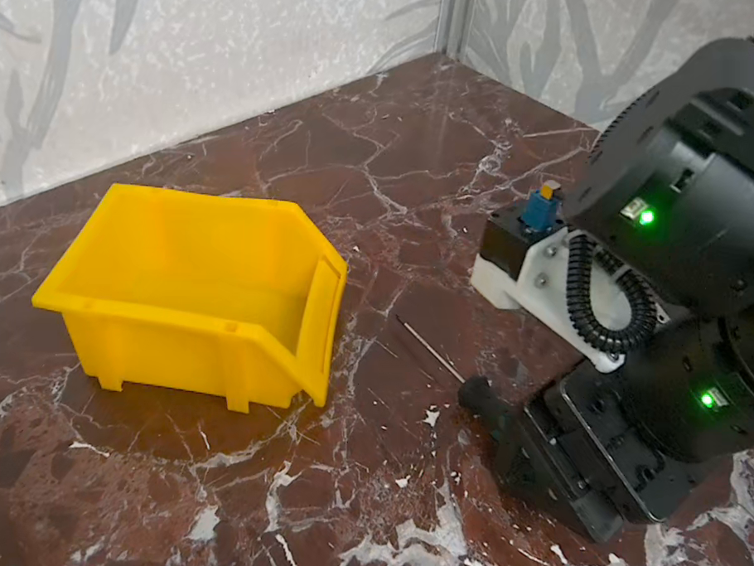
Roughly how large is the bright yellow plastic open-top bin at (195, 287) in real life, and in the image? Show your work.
Actual span: about 18.6 cm
Opposite edges: (51, 272), (336, 318)
Span in the image = sqrt((336 - 51)^2 + (318 - 272)^2) = 289 px
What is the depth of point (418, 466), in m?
0.34
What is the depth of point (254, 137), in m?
0.61
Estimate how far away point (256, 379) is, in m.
0.35
